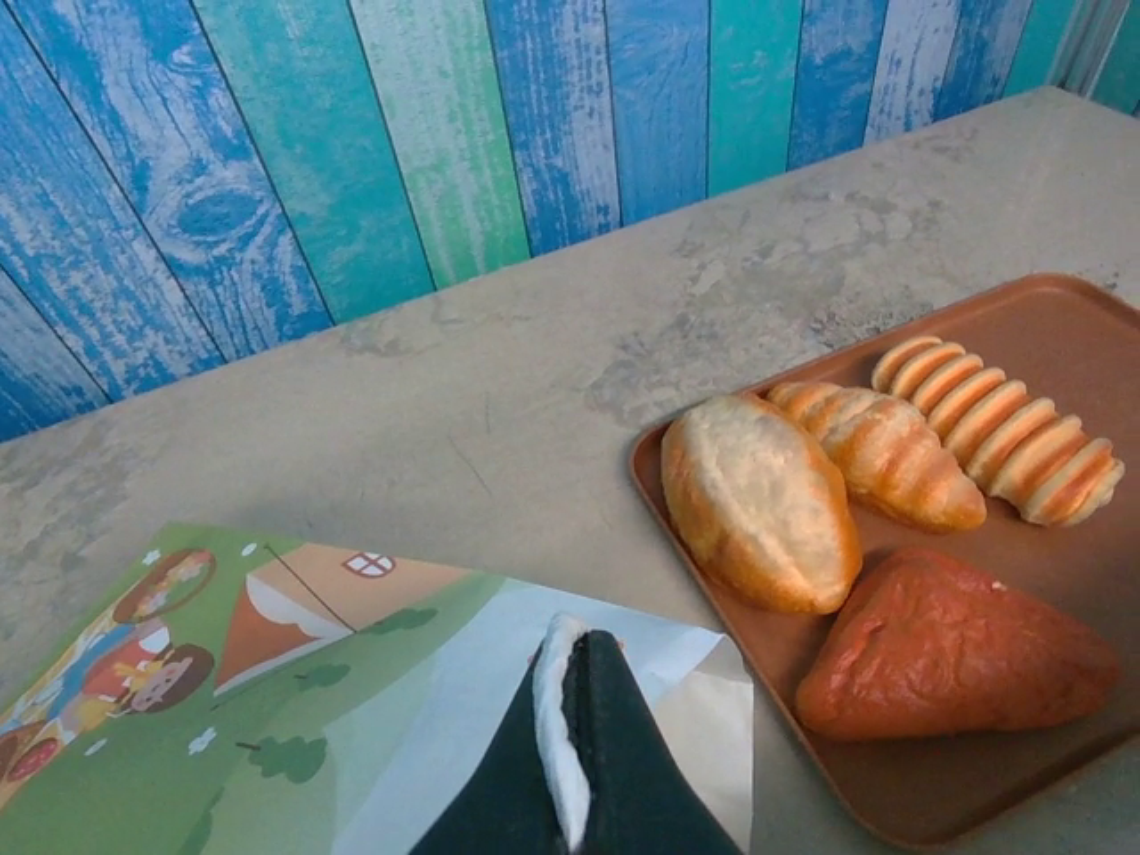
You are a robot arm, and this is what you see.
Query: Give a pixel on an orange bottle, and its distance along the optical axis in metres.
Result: Can't see any orange bottle.
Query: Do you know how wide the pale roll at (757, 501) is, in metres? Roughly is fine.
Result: 0.09 meters.
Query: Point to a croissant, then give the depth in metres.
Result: (886, 455), 0.39 meters
